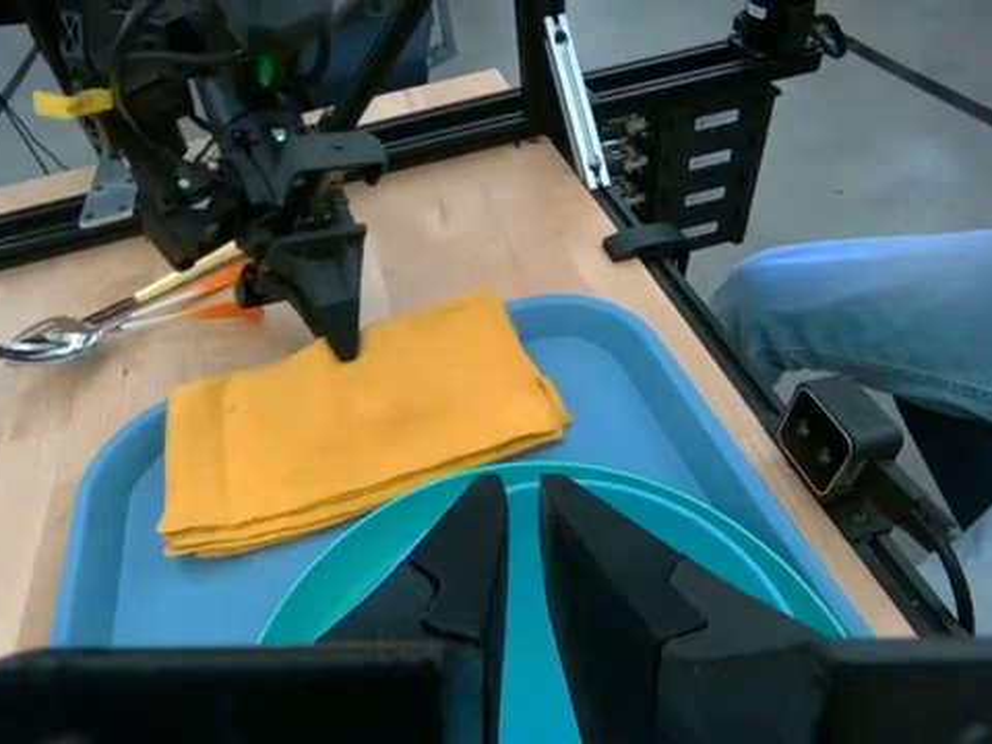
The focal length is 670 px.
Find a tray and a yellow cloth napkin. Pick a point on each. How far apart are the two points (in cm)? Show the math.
Tray: at (141, 598), depth ≈ 34.9 cm
Yellow cloth napkin: at (311, 435), depth ≈ 40.7 cm
Offset across the image ≈ 11.2 cm
Depth offset = 40.7 − 34.9 = 5.8 cm
Straight-line distance = √(offset across the image² + depth offset²) = √(11.2² + 5.8²) = 12.6 cm
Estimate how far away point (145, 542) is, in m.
0.374
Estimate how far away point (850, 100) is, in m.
2.155
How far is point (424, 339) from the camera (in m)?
0.433
